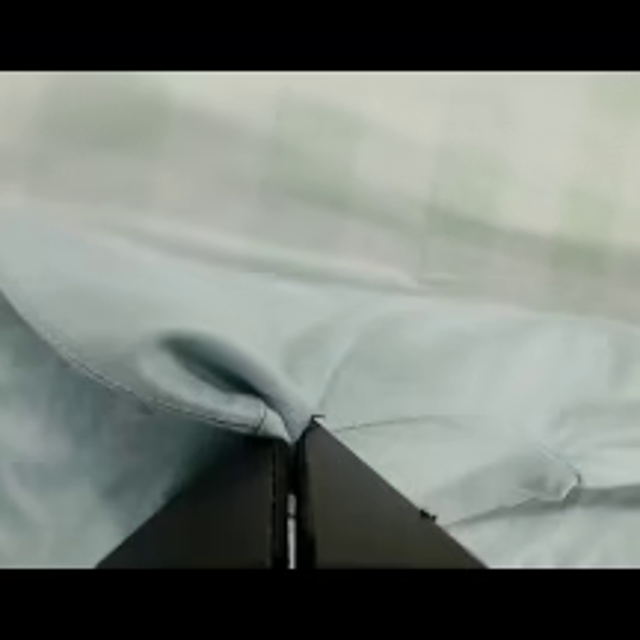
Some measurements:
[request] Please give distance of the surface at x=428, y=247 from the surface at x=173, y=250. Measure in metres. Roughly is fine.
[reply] 0.11 metres
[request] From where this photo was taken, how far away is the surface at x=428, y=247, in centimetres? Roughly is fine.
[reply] 31 centimetres
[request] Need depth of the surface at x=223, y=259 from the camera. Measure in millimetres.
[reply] 258 millimetres
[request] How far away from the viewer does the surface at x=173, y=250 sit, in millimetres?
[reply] 248 millimetres
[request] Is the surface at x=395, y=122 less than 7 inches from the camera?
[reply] no
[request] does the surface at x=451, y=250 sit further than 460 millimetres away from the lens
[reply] no
